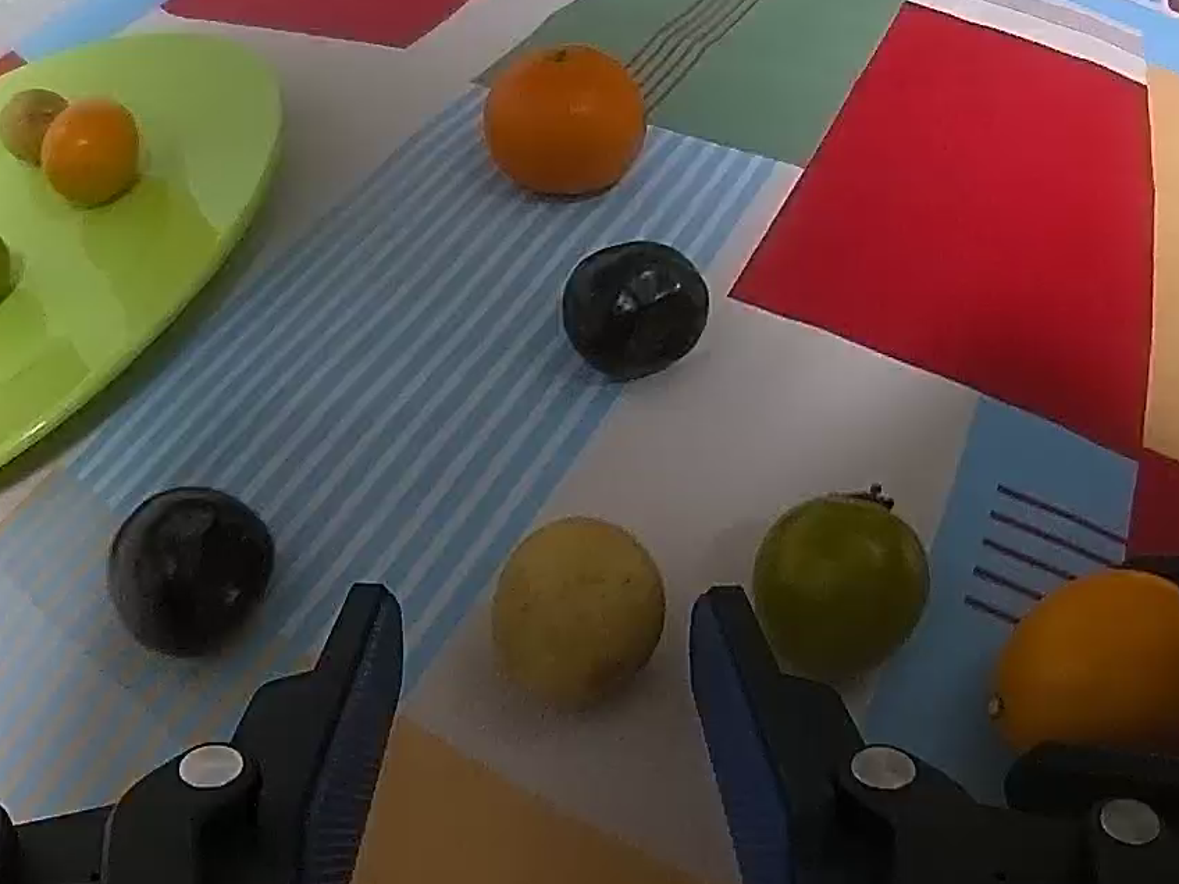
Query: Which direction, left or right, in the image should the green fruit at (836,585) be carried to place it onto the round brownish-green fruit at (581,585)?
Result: Left
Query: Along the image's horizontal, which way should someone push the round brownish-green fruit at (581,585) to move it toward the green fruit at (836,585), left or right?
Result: Right
